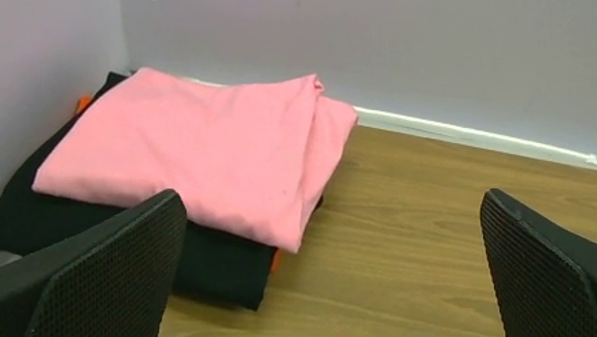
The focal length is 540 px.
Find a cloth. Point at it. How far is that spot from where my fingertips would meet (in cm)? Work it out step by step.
Where the fingertips would meet: at (329, 202), depth ≈ 14.9 cm
Cloth: at (249, 154), depth ≈ 48.2 cm
Ahead = object depth − fingertip depth = 48.2 − 14.9 = 33.3 cm
Right of the fingertips ≈ -8.6 cm
Down from the fingertips ≈ -0.1 cm
Total distance = √(ahead² + right² + down²) = √(33.3² + (-8.6)² + (-0.1)²) = 34.4 cm
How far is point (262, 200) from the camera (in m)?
0.446
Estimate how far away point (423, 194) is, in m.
0.597
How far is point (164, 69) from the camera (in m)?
0.704
